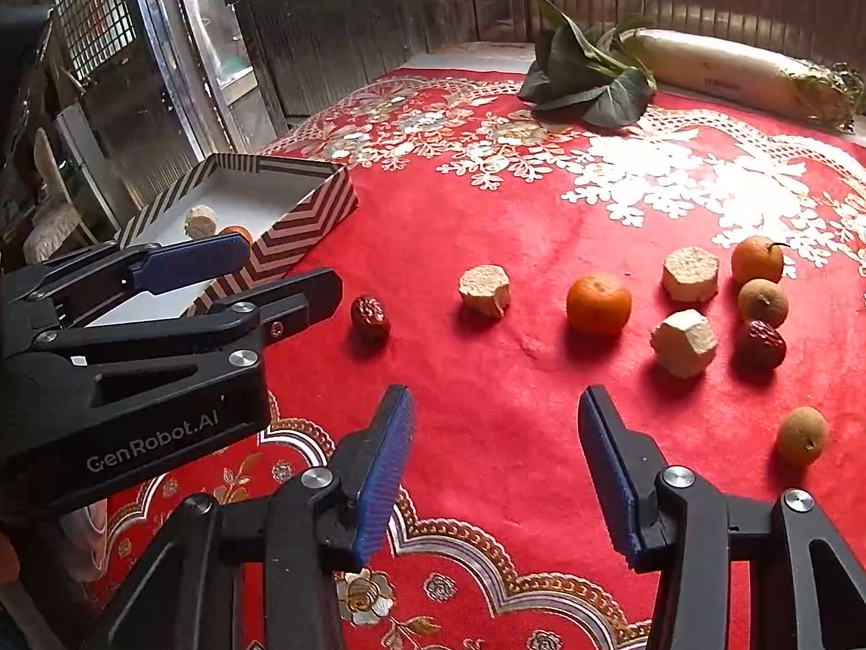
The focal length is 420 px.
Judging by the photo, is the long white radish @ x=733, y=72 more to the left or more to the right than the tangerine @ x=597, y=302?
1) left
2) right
2
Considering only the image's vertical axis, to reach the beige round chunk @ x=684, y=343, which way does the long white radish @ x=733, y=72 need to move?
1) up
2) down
2
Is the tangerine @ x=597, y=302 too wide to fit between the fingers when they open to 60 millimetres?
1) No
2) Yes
1
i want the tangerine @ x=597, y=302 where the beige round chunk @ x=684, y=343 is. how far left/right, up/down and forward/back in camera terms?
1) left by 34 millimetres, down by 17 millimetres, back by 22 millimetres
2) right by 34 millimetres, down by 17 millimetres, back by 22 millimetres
2
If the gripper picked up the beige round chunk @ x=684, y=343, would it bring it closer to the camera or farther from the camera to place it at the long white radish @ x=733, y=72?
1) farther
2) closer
1
